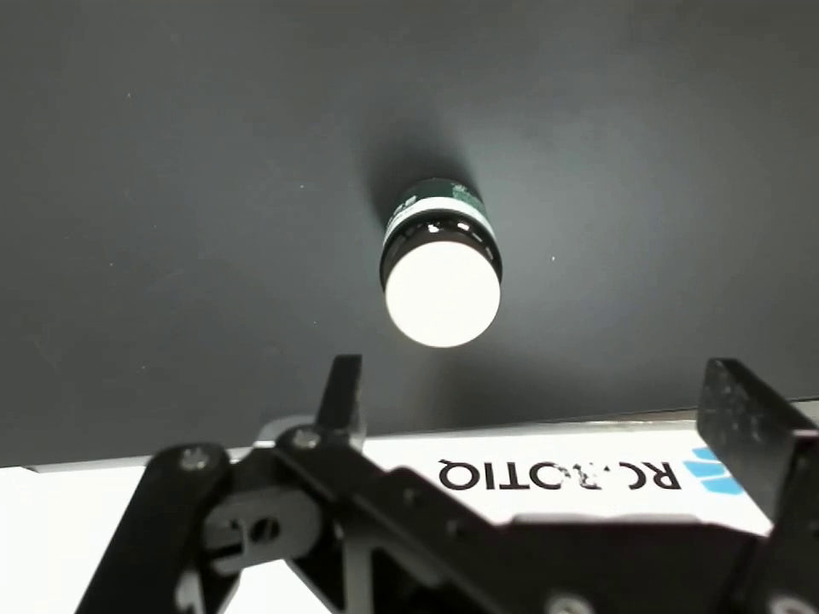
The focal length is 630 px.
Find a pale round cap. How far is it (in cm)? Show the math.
Position in the image: (440, 282)
Edges: (385, 294), (500, 294)
Size in the image = 500 − 385 = 115 px
Real size ≈ 5.4 cm
Depth = focal length × real size ÷ size in the image = 630 × 5.4 ÷ 115 = 29.6 cm
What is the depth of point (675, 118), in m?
0.372
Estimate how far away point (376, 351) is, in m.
0.440
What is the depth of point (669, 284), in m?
0.416
